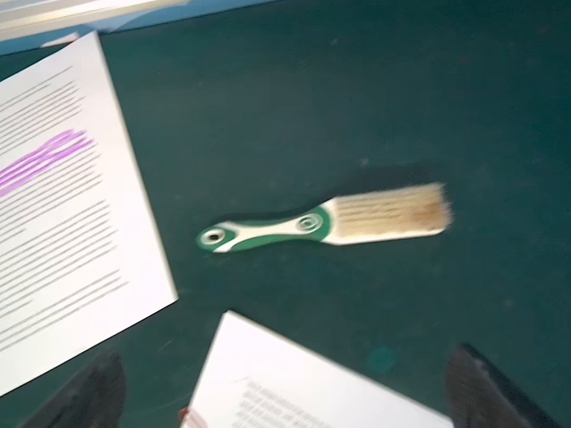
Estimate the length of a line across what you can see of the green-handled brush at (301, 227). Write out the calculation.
Physical span ≈ 19.8 cm
Endpoints: (196, 242), (449, 207)
Span in pixels = √((449 - 196)² + (242 - 207)²) = 255 px
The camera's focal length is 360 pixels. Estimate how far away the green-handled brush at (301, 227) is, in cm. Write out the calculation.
Depth = focal length · physical span / span in pixels = 360 · 19.8 / 255 = 28.0 cm
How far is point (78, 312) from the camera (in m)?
0.301
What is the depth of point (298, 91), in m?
0.336
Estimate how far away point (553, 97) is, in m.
0.292
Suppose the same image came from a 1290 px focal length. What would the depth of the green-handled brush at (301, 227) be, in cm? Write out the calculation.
Depth = focal length · physical span / span in pixels = 1290 · 19.8 / 255 = 100.2 cm
